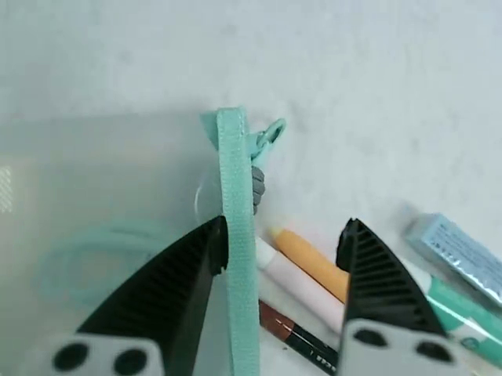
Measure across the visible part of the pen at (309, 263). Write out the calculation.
Actual span ≈ 1.2 cm
Edge pixels: (304, 271), (320, 251)
Span in pixels = √((320 - 304)² + (271 - 251)²) = 26 px
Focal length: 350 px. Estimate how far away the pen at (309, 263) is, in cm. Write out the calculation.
Depth = focal length · actual span / span in pixels = 350 · 1.2 / 26 = 16.2 cm
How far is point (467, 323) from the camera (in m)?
0.163
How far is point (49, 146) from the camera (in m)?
0.198
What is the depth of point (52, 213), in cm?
18.8
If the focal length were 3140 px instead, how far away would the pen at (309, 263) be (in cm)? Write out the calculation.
Depth = focal length · actual span / span in pixels = 3140 · 1.2 / 26 = 144.9 cm
